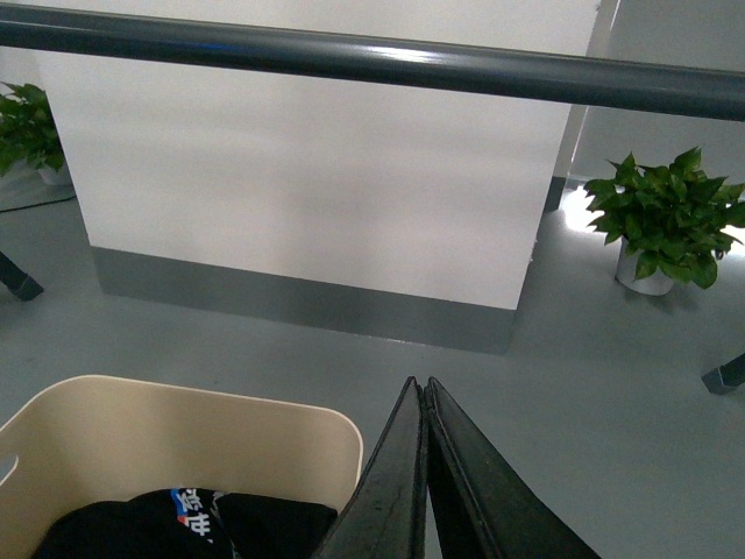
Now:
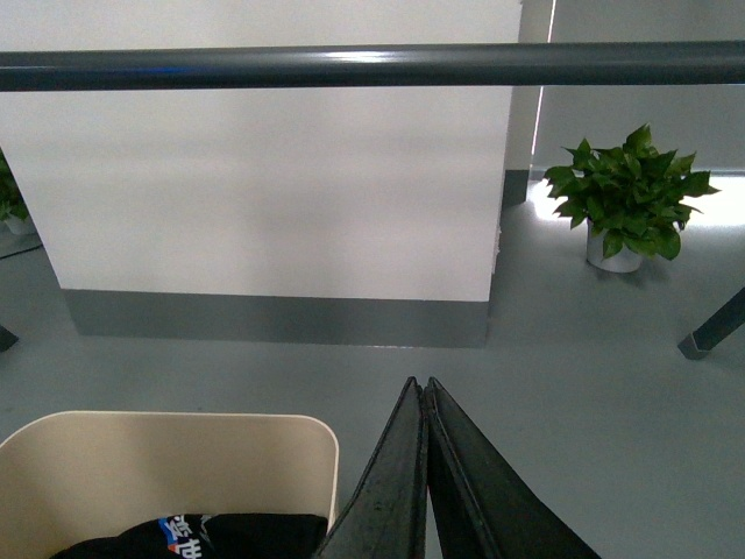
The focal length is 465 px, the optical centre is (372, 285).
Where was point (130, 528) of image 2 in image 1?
[142, 494]
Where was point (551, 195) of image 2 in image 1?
[589, 207]
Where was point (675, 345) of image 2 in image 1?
[700, 377]
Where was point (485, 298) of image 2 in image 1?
[513, 306]
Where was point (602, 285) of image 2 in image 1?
[629, 306]
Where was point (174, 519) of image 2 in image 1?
[185, 492]
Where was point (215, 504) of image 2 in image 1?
[228, 483]
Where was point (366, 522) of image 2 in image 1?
on the gripper
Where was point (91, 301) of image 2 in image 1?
[119, 261]
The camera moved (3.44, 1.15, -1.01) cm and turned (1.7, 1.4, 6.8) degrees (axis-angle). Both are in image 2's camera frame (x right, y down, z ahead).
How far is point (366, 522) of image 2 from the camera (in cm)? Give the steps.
In image 1: it moves with the camera, so can't triangulate
Depth by eye ≈ 6.2 cm
